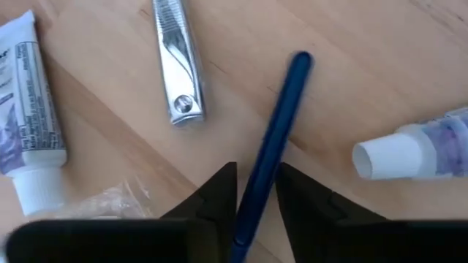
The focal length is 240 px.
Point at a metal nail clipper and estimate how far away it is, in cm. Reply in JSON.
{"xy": [176, 61], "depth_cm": 10.4}
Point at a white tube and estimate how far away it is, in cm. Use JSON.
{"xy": [409, 149], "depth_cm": 8.2}
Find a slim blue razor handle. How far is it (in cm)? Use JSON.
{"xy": [272, 149], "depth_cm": 9.9}
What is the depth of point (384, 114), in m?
0.10
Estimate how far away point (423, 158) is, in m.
0.08
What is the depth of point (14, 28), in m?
0.12
